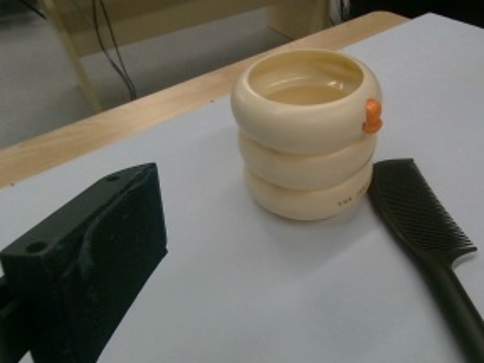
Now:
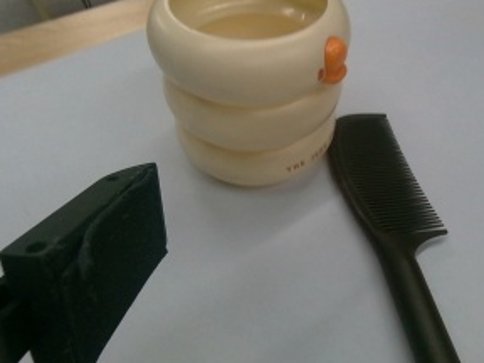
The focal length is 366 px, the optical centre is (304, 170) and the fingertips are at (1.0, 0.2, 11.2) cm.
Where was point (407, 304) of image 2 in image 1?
[450, 307]
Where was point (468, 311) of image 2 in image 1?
out of view
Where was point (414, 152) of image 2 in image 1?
[441, 187]
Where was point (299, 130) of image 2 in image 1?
[347, 171]
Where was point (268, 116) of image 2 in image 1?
[323, 161]
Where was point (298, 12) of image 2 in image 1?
[339, 84]
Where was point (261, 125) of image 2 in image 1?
[318, 168]
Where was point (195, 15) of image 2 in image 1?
[263, 89]
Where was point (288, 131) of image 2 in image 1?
[338, 172]
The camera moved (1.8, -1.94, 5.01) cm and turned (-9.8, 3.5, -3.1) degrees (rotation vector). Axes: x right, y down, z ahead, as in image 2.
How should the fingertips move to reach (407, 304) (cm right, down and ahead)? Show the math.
Match in image 1: (450, 307)
Lens distortion: small
Without the rotation = (450, 307) rotated by (9.8, -3.5, 3.1) degrees = (413, 244)
Disparity in y = 244 - 304 = -60 px
Pixels from centre = 244 - 170 = 74 px
Depth = (focal length * move down - pixels from centre * move ahead) / disparity = (366 * (-1.94) - 74 * 5.01) / (-60) = (-710.04 - 370.74) / (-60) = -1080.78 / (-60) = 18.0 cm
Right of the camera = (x - centre x) * depth / focal length = (407 - 304) * 18.0 / 366 = 5.1 cm
Down from the camera = (y - centre y) * depth / focal length = (304 - 170) * 18.0 / 366 = 6.6 cm
From the fingertips = (right, down, depth) - fingertips = (5.1, 6.6, 18.0) - (1.0, 0.2, 11.2) = (4.1, 6.4, 6.8) cm
Would closing now pinch that exact spot? no
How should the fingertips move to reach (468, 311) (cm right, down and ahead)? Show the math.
Match in image 1: out of view, so can't triangulate
Estimated depth: about 18.9 cm
Right of the camera = (x - centre x) * depth / focal length = (468 - 304) * 18.9 / 366 = 8.5 cm
Down from the camera = (y - centre y) * depth / focal length = (311 - 170) * 18.9 / 366 = 7.3 cm
From the fingertips = (right, down, depth) - fingertips = (8.5, 7.3, 18.9) - (1.0, 0.2, 11.2) = (7.5, 7.1, 7.7) cm
Would closing now pinch that exact spot? no
